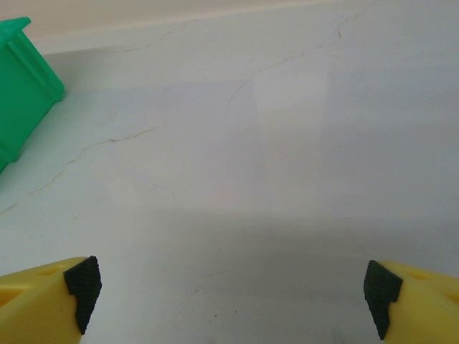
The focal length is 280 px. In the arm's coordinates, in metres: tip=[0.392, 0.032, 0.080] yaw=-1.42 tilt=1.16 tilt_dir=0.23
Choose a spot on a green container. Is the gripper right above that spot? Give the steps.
Green container: at (31, 87)
Where the gripper would land: (254, 317)
Gap right in the picture ~ -0.216 m
Gap up in the picture ~ 0.214 m
Picture right, in the arm's axes = (cos(yaw), sin(yaw)) = (cos(-1.42), sin(-1.42)) = (0.150, -0.989)
Picture up, in the arm's axes = (-sin(yaw), cos(yaw)) = (0.989, 0.150)
Move = gap right * picture right + gap up * picture up = -0.216 * (0.150, -0.989) + 0.214 * (0.989, 0.150) = (0.179, 0.246) m
New position = tip + move = (0.392, 0.032) + (0.179, 0.246) = (0.571, 0.278) m
Distance to move = sqrt(0.179**2 + 0.246**2) = 0.304 m
Lined up (within 0.02 m)? 0.304 >= 0.02, so no
